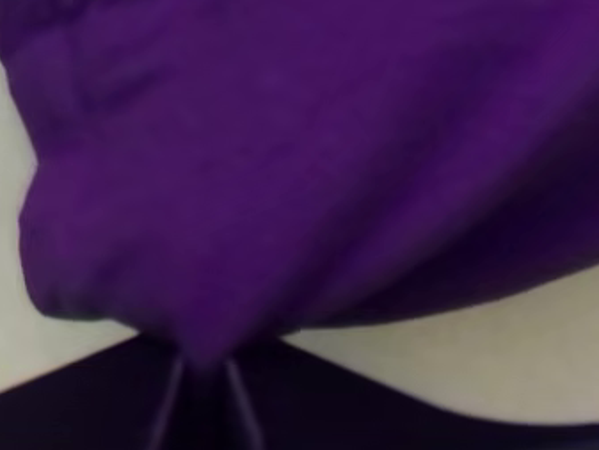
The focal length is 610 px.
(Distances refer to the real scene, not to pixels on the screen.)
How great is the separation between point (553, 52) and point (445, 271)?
5.3 centimetres

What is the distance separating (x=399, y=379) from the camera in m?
0.166

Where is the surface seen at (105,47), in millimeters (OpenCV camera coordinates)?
(-46, -43, 139)

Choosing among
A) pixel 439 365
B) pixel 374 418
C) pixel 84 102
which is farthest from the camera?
pixel 439 365

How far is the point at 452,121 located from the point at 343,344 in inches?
2.77

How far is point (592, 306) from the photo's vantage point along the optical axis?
0.531 feet

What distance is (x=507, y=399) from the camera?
0.166 meters

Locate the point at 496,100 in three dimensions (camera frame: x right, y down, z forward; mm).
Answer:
(42, -25, 122)

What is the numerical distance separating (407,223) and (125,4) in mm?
85

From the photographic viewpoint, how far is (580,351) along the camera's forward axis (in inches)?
6.46

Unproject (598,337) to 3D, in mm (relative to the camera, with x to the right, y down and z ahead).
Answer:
(89, 34, 164)

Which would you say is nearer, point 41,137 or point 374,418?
point 374,418

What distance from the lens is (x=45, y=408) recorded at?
0.193 feet

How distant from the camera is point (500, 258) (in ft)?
0.439

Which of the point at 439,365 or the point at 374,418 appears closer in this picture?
the point at 374,418

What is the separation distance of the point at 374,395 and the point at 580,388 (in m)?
0.128

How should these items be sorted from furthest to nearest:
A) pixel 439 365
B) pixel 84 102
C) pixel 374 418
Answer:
pixel 439 365
pixel 84 102
pixel 374 418

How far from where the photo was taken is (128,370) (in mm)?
75

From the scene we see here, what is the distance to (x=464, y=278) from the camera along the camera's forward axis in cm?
13.3

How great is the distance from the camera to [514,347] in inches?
6.45

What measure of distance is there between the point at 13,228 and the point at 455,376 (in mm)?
131

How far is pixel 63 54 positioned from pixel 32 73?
0.010 m

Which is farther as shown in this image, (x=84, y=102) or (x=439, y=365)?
(x=439, y=365)
